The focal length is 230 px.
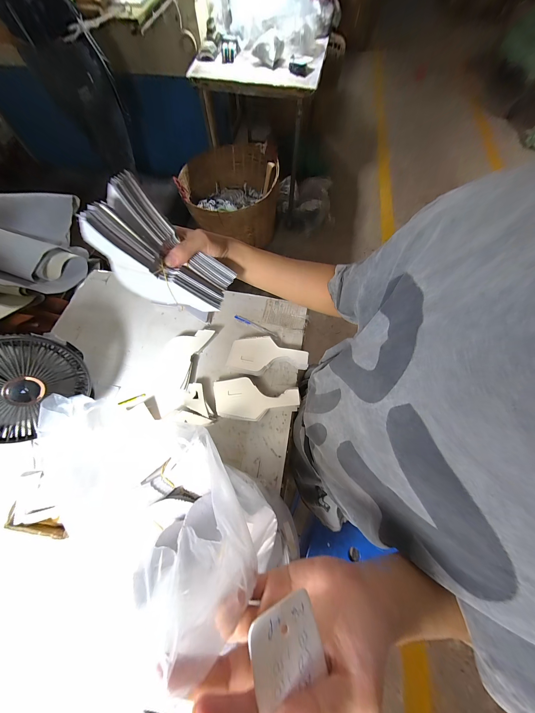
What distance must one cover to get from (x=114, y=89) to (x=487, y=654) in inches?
91.96

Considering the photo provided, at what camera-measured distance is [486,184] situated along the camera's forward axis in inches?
7.57

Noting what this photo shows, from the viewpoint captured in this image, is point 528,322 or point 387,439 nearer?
point 528,322

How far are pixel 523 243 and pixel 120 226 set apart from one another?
1.227 ft

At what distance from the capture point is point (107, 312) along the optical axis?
75.3 centimetres

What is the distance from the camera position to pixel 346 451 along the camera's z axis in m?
0.318

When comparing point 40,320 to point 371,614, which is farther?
point 40,320

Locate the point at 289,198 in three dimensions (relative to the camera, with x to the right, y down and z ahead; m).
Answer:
(0.180, -1.304, 1.901)

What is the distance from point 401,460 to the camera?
232 millimetres

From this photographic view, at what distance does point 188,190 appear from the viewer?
159.8 centimetres

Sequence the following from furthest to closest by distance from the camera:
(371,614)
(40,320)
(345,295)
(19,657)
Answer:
1. (40,320)
2. (19,657)
3. (345,295)
4. (371,614)

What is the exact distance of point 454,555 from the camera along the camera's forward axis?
20.3 centimetres

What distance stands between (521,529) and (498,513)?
1.2 cm

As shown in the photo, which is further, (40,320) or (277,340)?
(40,320)

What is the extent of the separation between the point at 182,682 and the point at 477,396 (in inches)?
10.73

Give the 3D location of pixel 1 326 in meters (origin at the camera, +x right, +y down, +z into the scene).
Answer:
(-0.936, -0.104, 0.811)

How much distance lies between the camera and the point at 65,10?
1.016 m

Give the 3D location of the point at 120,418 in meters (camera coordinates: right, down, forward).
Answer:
(-0.366, 0.154, 0.573)

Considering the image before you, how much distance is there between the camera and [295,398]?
54.5cm

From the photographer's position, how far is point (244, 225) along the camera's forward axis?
156.2 cm

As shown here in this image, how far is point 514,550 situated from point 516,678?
11.9 cm

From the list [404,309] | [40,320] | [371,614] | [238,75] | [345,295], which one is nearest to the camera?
[371,614]
